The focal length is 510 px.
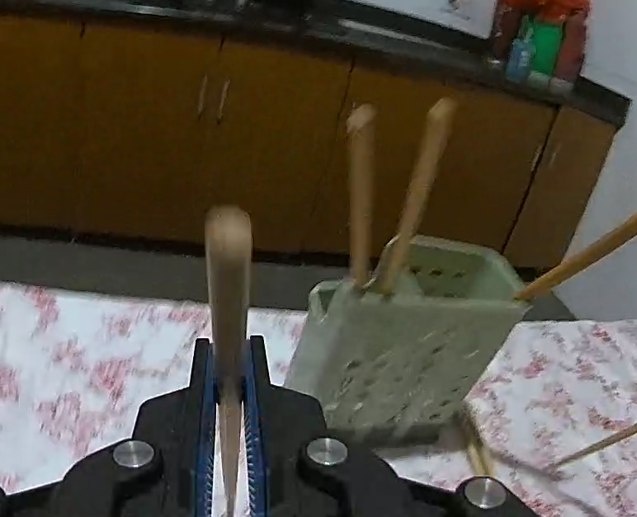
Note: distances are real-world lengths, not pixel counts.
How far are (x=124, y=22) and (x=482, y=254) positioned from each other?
118.7 centimetres

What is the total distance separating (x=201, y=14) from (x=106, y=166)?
52.1 cm

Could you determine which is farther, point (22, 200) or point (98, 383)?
point (22, 200)

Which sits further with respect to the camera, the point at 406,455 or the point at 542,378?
the point at 542,378

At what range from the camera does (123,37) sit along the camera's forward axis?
46.40 inches

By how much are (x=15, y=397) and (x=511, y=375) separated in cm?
44.2

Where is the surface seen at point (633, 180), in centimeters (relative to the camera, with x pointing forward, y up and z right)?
(169.4, 27.0, 124.2)

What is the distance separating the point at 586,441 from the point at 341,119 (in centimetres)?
121.5

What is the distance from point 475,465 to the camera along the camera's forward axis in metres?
0.365

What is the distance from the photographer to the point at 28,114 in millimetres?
1214

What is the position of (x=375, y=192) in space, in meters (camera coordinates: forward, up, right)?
(1.635, 0.210, 0.185)

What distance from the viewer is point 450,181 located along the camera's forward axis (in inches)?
66.24

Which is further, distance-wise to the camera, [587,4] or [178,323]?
[587,4]

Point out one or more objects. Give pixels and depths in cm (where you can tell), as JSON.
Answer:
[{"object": "pale green perforated utensil holder", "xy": [405, 342], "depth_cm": 29.7}, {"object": "wooden chopstick", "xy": [229, 284]}]

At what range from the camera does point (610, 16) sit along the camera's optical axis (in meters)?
1.735

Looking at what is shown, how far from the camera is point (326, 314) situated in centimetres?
29.3

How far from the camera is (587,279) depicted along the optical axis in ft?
6.283

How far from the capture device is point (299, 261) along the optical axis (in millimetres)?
1756
